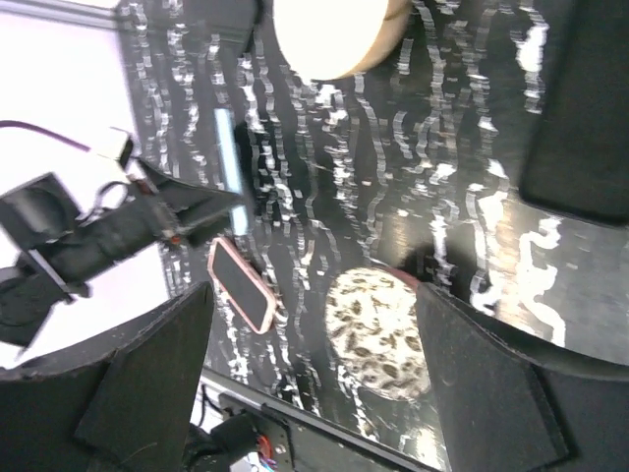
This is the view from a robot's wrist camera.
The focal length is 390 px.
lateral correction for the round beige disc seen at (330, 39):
Right
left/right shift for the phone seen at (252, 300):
Left: 9.1 cm
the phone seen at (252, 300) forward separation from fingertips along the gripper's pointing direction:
20.6 cm
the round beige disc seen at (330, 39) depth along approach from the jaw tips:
22.3 cm
